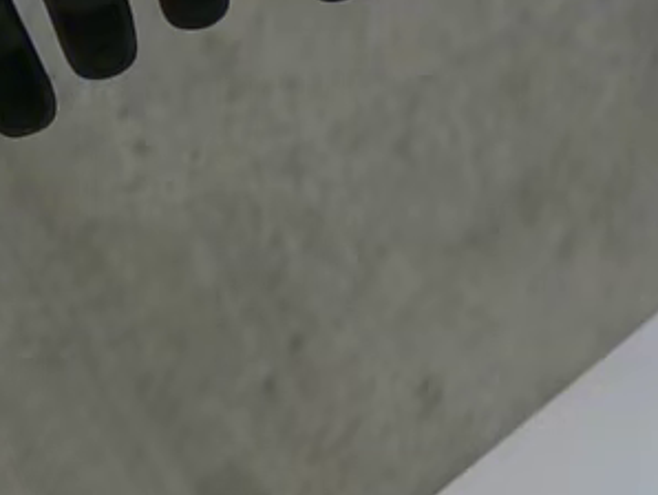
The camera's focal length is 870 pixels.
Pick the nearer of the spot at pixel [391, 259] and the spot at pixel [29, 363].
The spot at pixel [29, 363]

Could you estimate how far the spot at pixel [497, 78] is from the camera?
Around 79.5 centimeters

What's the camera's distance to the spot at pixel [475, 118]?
Around 77.8 centimeters

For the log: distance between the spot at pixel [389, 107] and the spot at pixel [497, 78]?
Around 11.9 centimeters

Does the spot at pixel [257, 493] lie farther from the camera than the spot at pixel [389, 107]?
No

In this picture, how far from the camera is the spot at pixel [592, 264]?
Around 80.2 centimeters

